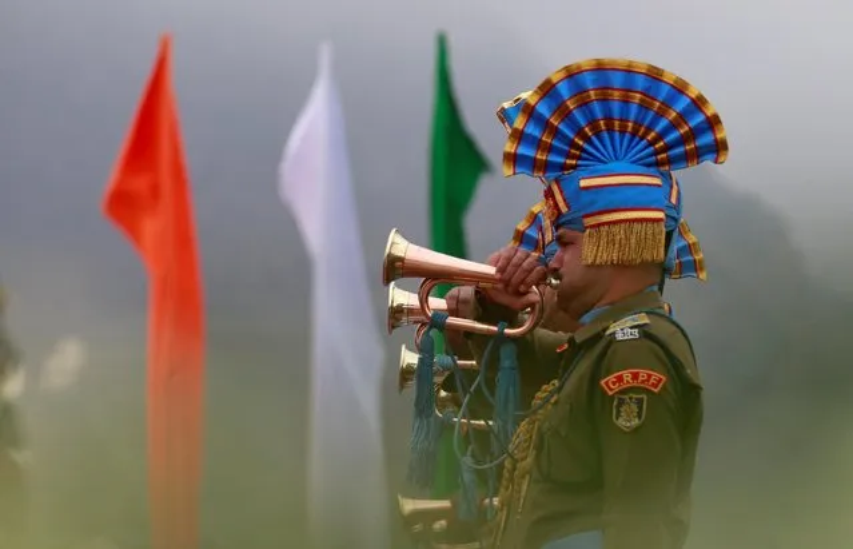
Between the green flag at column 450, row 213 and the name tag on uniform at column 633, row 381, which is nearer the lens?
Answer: I'd say the name tag on uniform.
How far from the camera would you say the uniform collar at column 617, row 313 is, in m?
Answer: That's 1.936 m.
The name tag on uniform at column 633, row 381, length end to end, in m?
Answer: Looks like 0.097 m.
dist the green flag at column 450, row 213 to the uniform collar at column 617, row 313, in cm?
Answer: I get 81.5 cm.
